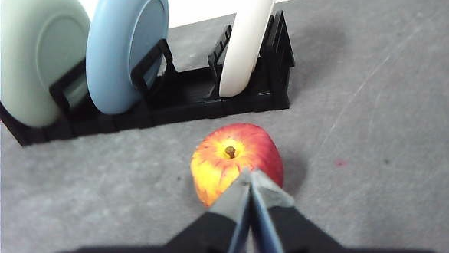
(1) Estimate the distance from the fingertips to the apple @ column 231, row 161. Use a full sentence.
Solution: From the end effector fingertips to the apple @ column 231, row 161 it is 116 millimetres.
